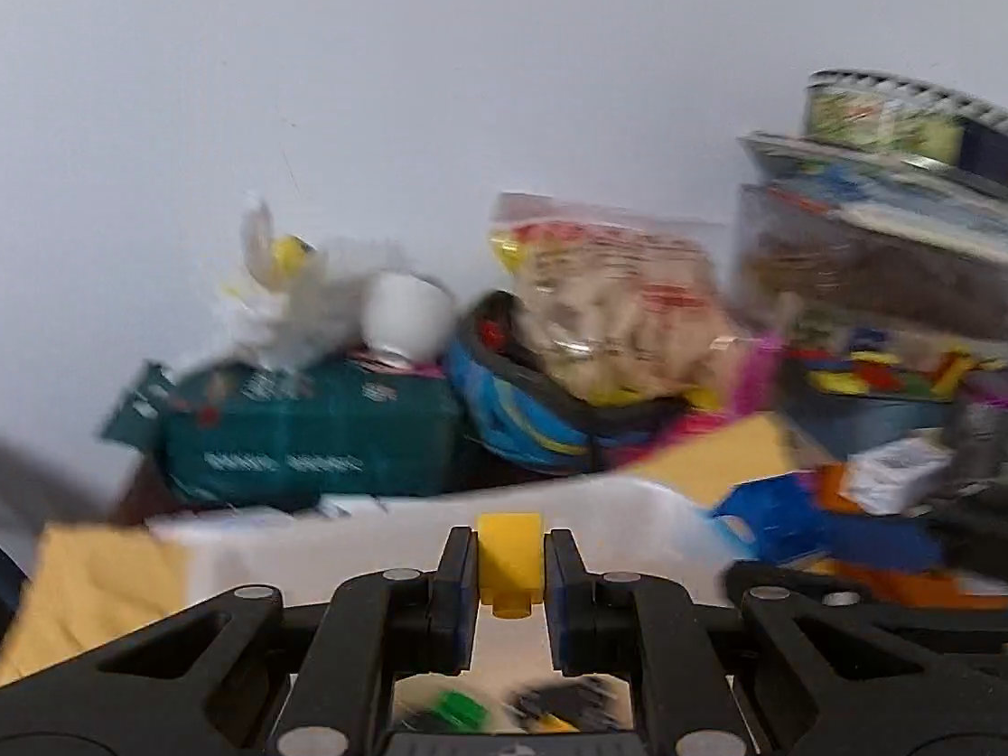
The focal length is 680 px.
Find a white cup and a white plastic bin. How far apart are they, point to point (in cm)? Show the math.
White cup: pixel (407, 312), depth ≈ 59.2 cm
White plastic bin: pixel (629, 516), depth ≈ 37.2 cm
Gap across the image ≈ 21.2 cm
Depth gap = 59.2 − 37.2 = 22.0 cm
Distance = √(gap across the image² + depth gap²) = √(21.2² + 22.0²) = 30.6 cm
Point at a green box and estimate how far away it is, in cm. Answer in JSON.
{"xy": [312, 430], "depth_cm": 53.5}
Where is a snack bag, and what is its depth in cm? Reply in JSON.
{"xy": [620, 312], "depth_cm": 58.2}
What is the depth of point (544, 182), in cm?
67.4
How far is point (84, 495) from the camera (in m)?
0.713
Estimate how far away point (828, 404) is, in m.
0.560
